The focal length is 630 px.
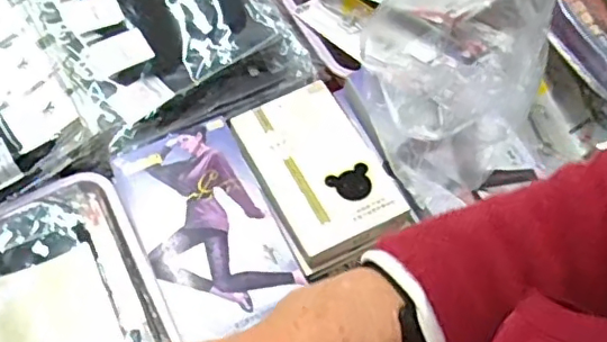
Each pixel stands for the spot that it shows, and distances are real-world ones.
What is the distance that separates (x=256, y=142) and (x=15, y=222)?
31.5 cm

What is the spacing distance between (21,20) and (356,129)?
18.75 inches

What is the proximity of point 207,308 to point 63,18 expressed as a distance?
44.9 cm

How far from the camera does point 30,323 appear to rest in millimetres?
707

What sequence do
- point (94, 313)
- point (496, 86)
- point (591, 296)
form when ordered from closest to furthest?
point (591, 296) → point (496, 86) → point (94, 313)

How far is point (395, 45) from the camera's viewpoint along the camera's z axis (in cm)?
86.4

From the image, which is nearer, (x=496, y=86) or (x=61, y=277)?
(x=496, y=86)

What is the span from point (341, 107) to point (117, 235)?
0.33m

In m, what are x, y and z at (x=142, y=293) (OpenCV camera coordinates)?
(-0.190, 0.143, 0.727)

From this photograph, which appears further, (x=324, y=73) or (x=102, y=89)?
(x=324, y=73)

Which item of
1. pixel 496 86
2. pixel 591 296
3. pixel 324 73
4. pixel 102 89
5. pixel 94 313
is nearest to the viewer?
pixel 591 296

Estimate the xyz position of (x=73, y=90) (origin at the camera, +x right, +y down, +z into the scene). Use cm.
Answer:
(-29.5, -10.3, 79.8)

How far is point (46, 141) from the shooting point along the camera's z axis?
0.77 m

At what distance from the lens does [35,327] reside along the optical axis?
0.71 meters

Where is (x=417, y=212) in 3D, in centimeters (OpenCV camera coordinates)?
(13.6, 4.9, 75.6)

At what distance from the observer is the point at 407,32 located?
0.85 metres

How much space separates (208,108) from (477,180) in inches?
13.71

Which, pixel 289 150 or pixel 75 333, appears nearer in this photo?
pixel 75 333

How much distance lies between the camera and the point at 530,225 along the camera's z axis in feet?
1.04

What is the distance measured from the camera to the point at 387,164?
2.550 feet

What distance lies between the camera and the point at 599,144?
84.9cm

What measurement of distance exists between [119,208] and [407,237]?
53.3 centimetres

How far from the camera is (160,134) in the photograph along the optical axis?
0.79 meters
